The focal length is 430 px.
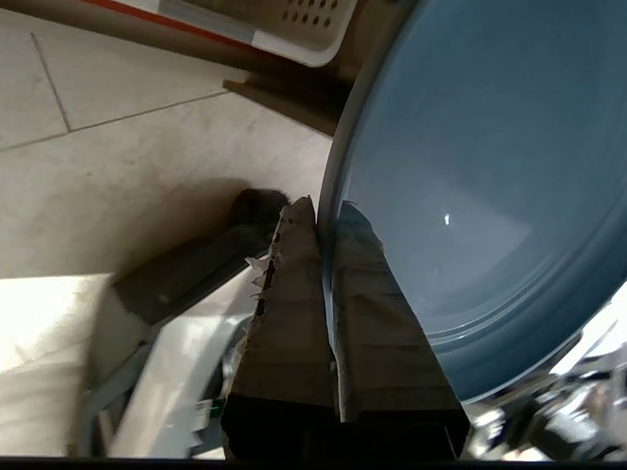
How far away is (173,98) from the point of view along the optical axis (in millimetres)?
586

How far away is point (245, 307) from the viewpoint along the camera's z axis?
505 mm

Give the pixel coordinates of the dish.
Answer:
(507, 183)

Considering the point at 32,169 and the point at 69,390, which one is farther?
the point at 69,390

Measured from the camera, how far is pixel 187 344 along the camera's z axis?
493 mm

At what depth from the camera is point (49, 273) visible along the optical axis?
58.7 cm

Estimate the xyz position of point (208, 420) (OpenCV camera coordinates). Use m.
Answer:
(-0.145, 0.255, 0.569)

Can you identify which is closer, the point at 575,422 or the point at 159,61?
the point at 159,61

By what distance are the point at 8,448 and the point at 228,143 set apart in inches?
25.03

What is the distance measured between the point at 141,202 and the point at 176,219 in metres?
0.066

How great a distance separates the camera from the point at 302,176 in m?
0.788

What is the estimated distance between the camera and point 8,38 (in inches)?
17.65

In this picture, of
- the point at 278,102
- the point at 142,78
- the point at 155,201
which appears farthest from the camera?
the point at 155,201

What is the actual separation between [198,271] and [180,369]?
0.121 m

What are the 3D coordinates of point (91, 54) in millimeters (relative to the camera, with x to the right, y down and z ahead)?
(-274, -222, 503)

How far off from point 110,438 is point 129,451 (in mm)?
30

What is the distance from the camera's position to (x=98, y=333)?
626 mm

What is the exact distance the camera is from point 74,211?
0.571m
